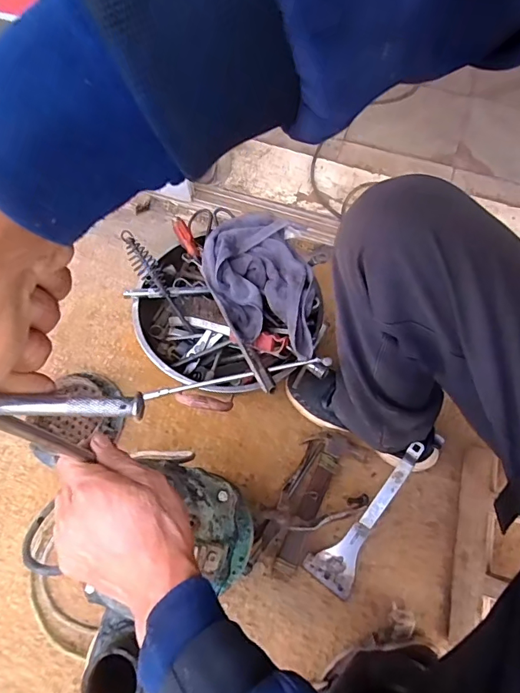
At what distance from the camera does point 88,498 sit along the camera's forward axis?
12.73 inches

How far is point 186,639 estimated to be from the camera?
0.275 meters

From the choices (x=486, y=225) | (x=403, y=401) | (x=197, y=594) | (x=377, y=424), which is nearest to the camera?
(x=197, y=594)

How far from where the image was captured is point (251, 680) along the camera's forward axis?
0.874 feet

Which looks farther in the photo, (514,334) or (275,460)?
(275,460)

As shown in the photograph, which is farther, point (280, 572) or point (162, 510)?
point (280, 572)

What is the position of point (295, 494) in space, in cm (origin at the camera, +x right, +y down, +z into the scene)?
(6.3, 26.0, 79.8)

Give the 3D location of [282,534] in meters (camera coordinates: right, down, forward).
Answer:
(0.040, 0.324, 0.786)

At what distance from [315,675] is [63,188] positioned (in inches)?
32.48

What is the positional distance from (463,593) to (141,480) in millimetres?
635

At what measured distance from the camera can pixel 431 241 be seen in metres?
0.344

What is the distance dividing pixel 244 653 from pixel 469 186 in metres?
1.454

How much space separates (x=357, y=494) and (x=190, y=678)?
0.596 m

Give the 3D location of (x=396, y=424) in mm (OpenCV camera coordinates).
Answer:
(212, 119, 690)

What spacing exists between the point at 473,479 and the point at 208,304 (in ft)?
1.886

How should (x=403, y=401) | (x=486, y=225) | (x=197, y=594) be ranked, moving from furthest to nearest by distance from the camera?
(x=403, y=401)
(x=486, y=225)
(x=197, y=594)

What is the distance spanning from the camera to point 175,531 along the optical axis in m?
0.333

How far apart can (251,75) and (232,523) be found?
1.447 ft

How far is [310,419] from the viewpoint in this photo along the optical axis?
851 millimetres

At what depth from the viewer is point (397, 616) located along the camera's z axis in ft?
2.346

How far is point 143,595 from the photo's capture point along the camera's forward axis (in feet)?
1.036

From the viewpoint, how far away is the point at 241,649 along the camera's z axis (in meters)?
0.285

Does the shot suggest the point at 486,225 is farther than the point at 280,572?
No
